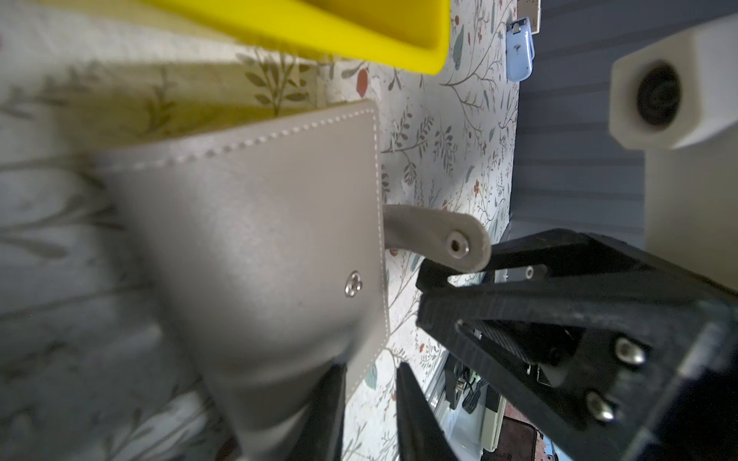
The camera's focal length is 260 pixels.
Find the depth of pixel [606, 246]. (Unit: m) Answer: 0.112m.
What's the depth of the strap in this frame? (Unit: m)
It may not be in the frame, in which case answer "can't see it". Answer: The depth is 0.101m.
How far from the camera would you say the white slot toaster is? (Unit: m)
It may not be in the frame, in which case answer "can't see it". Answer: can't see it
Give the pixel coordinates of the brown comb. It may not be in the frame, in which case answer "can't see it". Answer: can't see it
